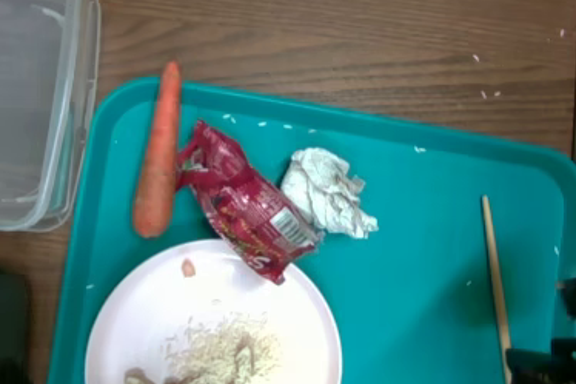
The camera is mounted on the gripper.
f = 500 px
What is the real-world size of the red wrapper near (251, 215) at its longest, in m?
0.115 m
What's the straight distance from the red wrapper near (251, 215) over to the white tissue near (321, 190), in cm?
5.5 cm
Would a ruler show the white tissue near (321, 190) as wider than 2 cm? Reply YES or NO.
YES
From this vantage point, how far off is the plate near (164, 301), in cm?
37.5 cm
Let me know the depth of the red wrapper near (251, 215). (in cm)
37.5 cm
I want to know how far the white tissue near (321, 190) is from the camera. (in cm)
36.4 cm
